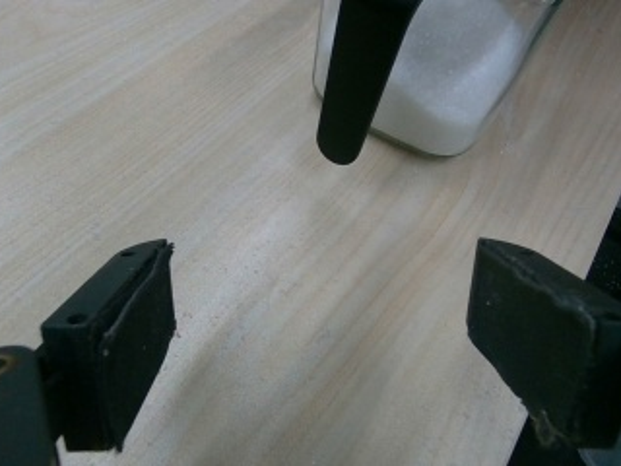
lens-to-spot at pixel <555, 307> distance: 0.073 m
camera-to-spot at pixel <396, 433> distance: 0.117 m
measured distance the spot at pixel <396, 433> to the spot at pixel <555, 307>: 0.064 m
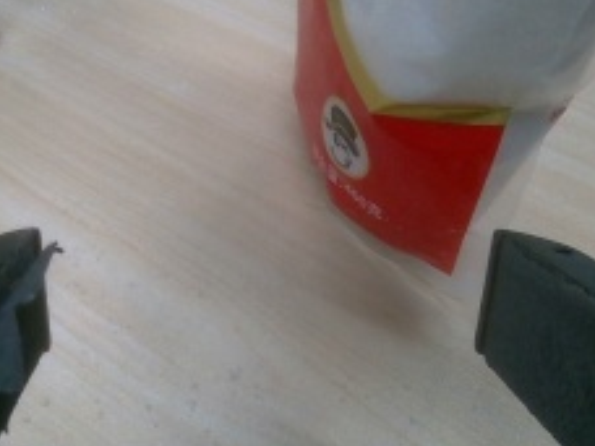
lens-to-spot at pixel <251, 113> distance: 0.212 m
camera-to-spot at pixel <444, 397> distance: 0.155 m
measured distance the spot at pixel <32, 264> to the spot at pixel <24, 249>: 0.003 m
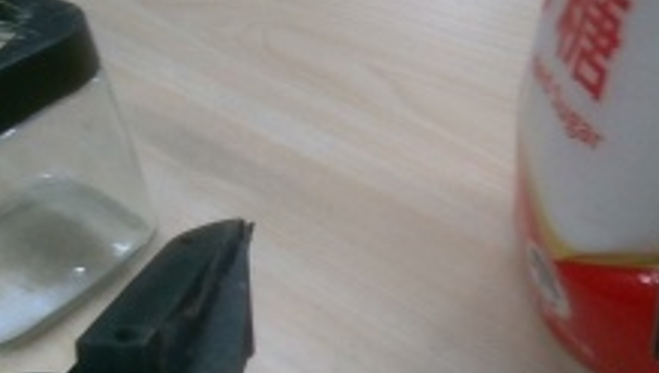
lens-to-spot at pixel <507, 82> distance: 0.299 m
camera-to-spot at pixel <419, 4> distance: 0.364 m
measured distance the spot at pixel <507, 82> to the spot at pixel <624, 347>: 0.172 m
